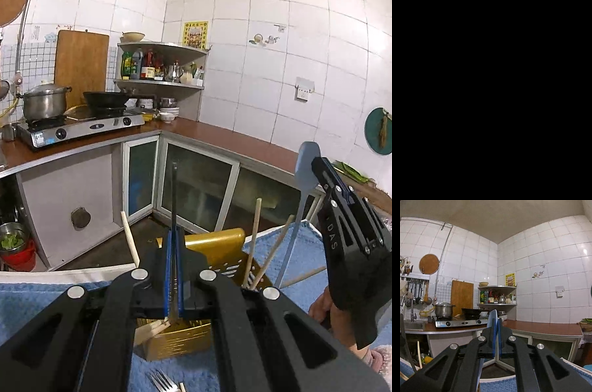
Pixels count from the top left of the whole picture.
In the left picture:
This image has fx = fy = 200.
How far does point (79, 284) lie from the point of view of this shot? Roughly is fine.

28 centimetres.

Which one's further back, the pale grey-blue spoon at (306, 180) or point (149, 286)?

The pale grey-blue spoon at (306, 180).

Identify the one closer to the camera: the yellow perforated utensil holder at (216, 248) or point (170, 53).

The yellow perforated utensil holder at (216, 248).

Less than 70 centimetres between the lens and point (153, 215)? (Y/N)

N.

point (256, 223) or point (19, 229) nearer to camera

Point (256, 223).

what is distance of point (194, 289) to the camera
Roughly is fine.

8 centimetres.

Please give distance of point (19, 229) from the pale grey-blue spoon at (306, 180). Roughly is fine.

124 centimetres.

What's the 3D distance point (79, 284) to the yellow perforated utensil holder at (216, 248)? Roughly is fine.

24 centimetres.

